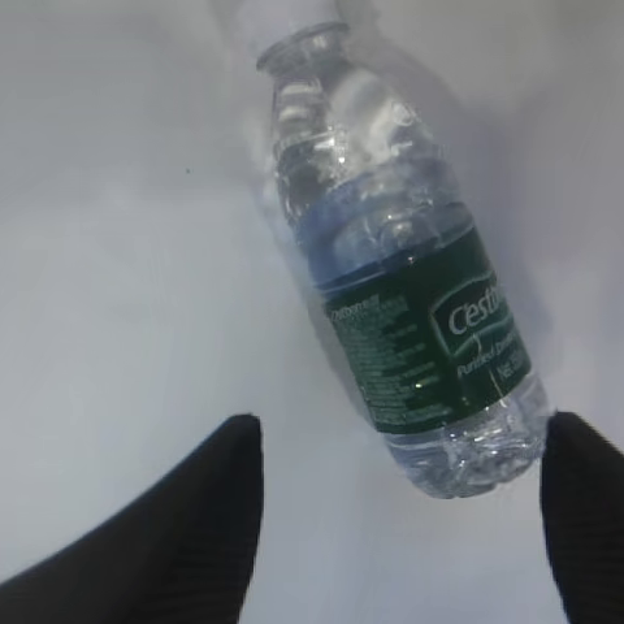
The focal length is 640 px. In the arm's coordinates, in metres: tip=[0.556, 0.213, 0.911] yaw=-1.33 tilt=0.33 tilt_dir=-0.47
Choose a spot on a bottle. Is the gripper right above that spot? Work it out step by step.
Bottle: pixel (378, 217)
Where the gripper would land: (323, 331)
Error right in the picture: about 0.012 m
Error up in the picture: about 0.045 m
Picture right, in the arm's axes = (cos(yaw), sin(yaw)) = (cos(-1.33), sin(-1.33)) = (0.238, -0.971)
Picture up, in the arm's axes = (-sin(yaw), cos(yaw)) = (0.971, 0.238)
Move = error right * picture right + error up * picture up = 0.012 * (0.238, -0.971) + 0.045 * (0.971, 0.238) = (0.047, -0.001) m
Target = tip + move = (0.556, 0.213) + (0.047, -0.001) = (0.603, 0.212) m
Distance to move = sqrt(0.047^2 + (-0.001)^2) = 0.047 m
Lined up (within 0.02 m)? 0.047 >= 0.02, so no
